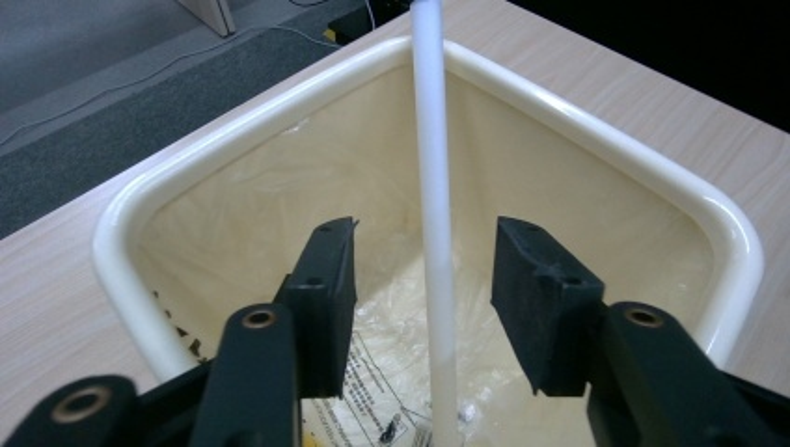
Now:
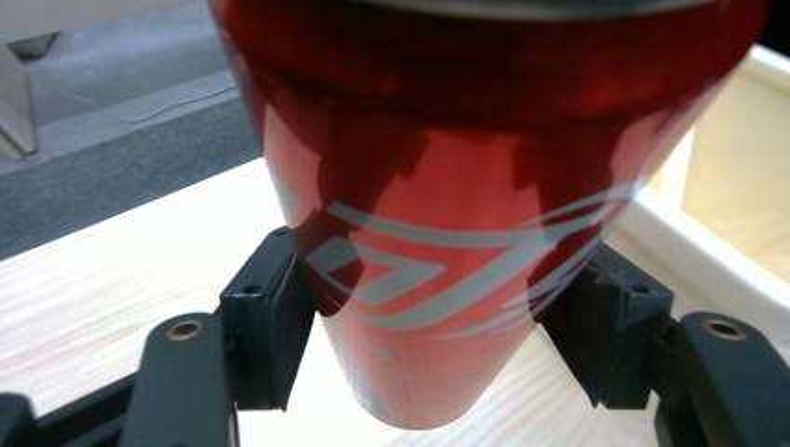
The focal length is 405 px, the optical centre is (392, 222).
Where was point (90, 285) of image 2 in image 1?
out of view
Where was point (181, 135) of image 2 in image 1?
[40, 163]
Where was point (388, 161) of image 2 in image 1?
moved
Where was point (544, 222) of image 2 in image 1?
moved
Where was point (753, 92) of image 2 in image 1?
[514, 124]
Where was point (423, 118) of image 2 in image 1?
moved
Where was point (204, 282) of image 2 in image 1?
out of view
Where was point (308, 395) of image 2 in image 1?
out of view
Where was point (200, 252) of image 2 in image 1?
out of view
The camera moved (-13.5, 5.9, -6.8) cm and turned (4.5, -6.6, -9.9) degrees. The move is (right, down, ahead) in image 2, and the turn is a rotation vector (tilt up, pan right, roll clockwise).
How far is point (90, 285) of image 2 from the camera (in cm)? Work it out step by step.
Same point in image 1: out of view, so can't triangulate
Depth ≈ 29.8 cm
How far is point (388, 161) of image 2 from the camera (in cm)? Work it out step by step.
Same point in image 1: it moved, so can't triangulate
Depth ≈ 4.4 cm
